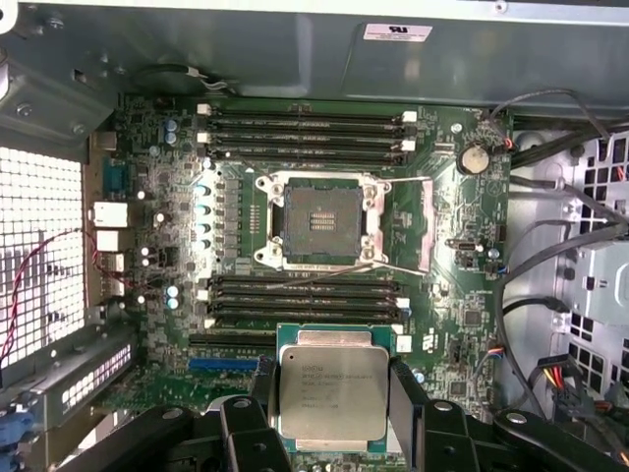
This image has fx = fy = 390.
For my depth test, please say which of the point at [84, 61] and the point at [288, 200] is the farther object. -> The point at [288, 200]
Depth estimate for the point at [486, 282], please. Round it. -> 0.31 meters
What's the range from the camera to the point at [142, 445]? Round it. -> 0.09 meters
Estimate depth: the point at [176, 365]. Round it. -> 0.31 meters
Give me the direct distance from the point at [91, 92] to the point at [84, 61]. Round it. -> 0.02 meters
